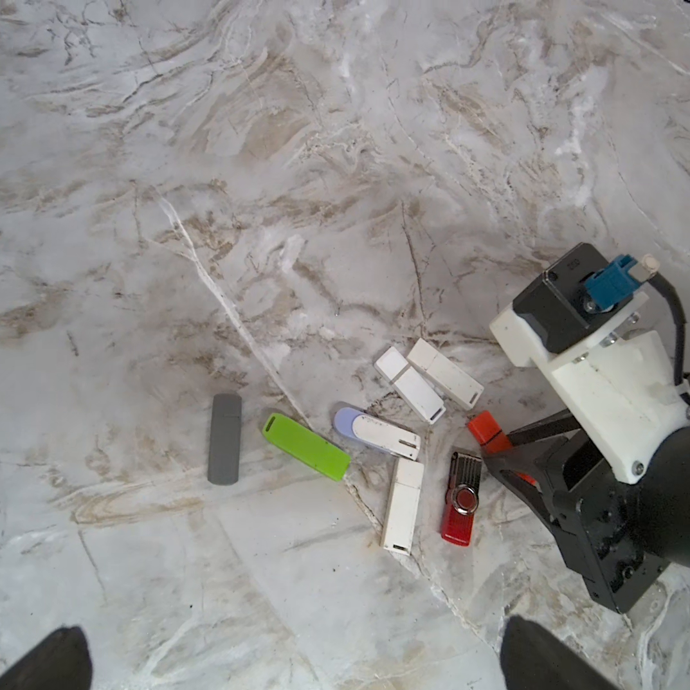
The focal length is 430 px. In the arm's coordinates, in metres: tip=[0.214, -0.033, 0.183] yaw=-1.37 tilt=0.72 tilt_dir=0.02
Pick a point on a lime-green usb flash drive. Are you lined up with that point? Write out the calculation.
Lime-green usb flash drive: at (284, 432)
Going straight down, the gripper lands at: (254, 561)
Error right in the image ≈ 0.018 m
Error up in the image ≈ 0.073 m
Image right, in the arm's axes = (cos(yaw), sin(yaw)) = (cos(-1.37), sin(-1.37)) = (0.199, -0.980)
Image up, in the arm's axes = (-sin(yaw), cos(yaw)) = (0.980, 0.199)
Move = error right * image right + error up * image up = 0.018 * (0.199, -0.980) + 0.073 * (0.980, 0.199) = (0.075, -0.003) m
Goal = tip + move = (0.214, -0.033) + (0.075, -0.003) = (0.289, -0.036) m
Distance to move = sqrt(0.075^2 + (-0.003)^2) = 0.075 m
Lined up (within 0.02 m)? 0.075 >= 0.02, so no
